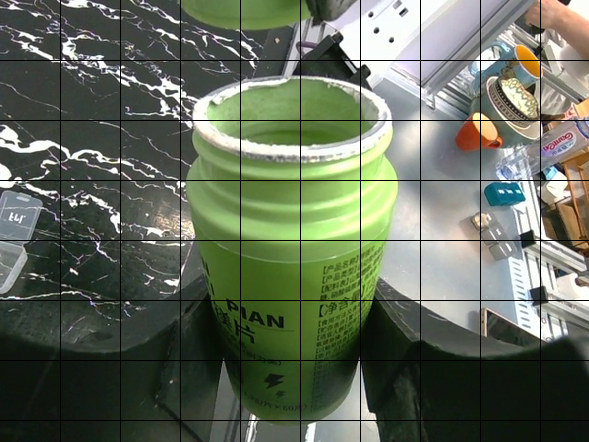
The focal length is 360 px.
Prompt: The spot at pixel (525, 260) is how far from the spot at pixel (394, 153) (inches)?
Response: 12.2 in

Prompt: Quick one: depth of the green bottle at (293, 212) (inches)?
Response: 2.8 in

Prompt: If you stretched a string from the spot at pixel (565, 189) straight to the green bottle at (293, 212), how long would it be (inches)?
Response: 116.4 in

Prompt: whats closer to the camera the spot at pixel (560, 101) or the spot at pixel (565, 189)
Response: the spot at pixel (560, 101)

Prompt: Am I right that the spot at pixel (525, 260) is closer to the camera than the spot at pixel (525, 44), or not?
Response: yes

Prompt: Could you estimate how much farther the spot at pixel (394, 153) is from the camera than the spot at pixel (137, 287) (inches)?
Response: 10.2 in

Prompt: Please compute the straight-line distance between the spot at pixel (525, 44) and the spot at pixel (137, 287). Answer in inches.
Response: 50.6 in

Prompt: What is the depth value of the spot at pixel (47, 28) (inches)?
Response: 16.2 in

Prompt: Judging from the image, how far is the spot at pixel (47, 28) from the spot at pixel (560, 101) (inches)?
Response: 54.7 in

